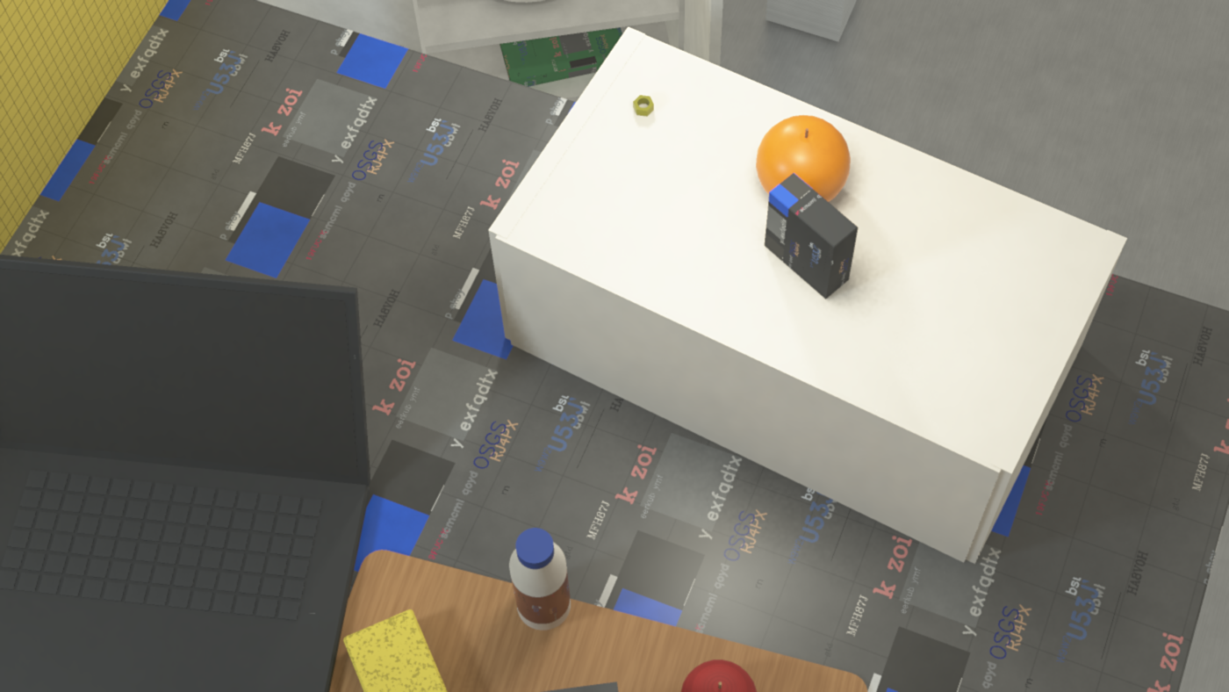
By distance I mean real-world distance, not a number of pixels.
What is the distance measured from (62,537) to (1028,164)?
1.712m

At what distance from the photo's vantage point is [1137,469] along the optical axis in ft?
5.203

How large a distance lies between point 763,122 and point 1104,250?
0.305 m

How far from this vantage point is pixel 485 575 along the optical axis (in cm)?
155.1

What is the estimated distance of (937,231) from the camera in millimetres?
1492

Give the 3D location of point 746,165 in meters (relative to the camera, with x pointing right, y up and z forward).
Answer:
(0.112, 0.153, 1.528)

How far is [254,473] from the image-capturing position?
5.203ft

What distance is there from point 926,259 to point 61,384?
2.437 feet

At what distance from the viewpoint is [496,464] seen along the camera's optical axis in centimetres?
160.1

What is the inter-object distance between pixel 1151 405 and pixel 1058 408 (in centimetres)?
8.3

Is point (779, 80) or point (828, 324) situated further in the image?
point (779, 80)

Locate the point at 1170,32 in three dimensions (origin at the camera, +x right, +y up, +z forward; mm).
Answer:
(893, 503, 2895)

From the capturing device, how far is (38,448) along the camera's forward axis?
5.244ft

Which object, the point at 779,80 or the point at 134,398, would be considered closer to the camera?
the point at 134,398

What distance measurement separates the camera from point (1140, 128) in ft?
9.208

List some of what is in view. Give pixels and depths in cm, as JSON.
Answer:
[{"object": "bottle", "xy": [540, 580], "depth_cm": 143.5}, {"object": "box", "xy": [809, 235], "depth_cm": 141.2}]

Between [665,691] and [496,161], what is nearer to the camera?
[665,691]

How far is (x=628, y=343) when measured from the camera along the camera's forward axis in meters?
1.533
